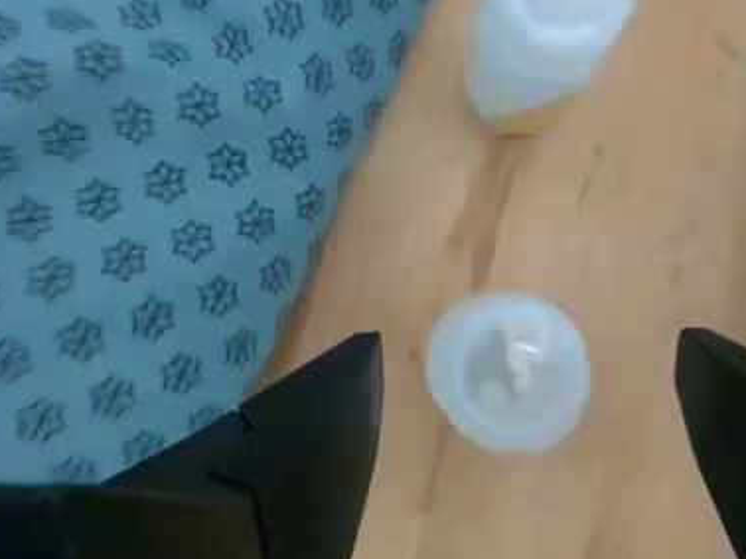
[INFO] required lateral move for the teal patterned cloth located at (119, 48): left
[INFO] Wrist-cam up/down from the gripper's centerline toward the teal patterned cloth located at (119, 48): up
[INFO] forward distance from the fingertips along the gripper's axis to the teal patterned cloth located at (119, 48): 56 millimeters
